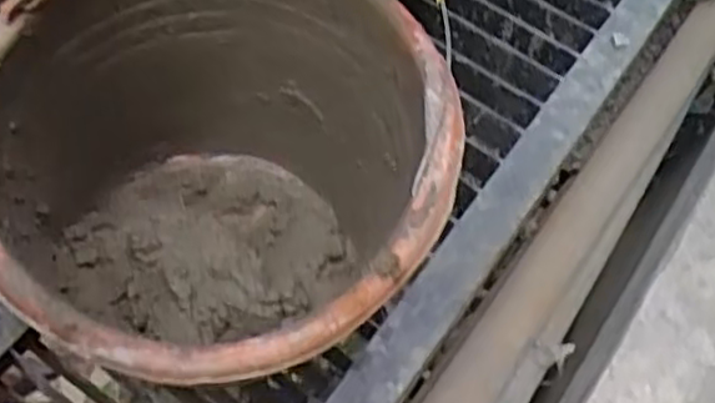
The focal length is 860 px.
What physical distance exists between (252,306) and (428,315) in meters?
0.17

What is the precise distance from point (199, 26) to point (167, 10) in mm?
29

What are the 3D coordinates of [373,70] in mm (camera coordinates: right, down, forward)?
(10, -83, 540)

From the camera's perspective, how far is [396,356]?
603mm

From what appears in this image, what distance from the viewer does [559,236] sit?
101.4 centimetres

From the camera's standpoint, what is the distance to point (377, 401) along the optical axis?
589 mm

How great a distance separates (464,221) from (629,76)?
68.1cm

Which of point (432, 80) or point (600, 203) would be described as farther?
point (600, 203)

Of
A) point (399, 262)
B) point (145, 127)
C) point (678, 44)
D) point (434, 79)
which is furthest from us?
point (678, 44)

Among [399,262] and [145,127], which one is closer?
[399,262]

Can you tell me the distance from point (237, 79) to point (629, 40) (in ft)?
1.27

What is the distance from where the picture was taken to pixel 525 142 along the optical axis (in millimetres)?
704

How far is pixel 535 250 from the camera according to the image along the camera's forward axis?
3.298 feet

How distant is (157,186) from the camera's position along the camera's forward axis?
63.2 cm

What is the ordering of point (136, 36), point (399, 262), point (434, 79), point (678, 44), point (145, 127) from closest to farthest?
point (399, 262)
point (434, 79)
point (136, 36)
point (145, 127)
point (678, 44)

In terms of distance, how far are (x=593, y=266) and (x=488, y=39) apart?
354 mm

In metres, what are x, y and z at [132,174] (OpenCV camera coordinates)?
(-0.167, -0.020, 0.632)

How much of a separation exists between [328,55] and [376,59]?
0.139 ft

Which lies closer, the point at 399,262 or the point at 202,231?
the point at 399,262

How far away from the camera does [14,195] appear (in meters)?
0.48

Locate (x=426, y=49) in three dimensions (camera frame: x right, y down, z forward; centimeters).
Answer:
(4.0, -9.0, 50.3)

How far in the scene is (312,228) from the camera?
61.2 cm

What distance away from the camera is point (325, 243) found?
58.1cm
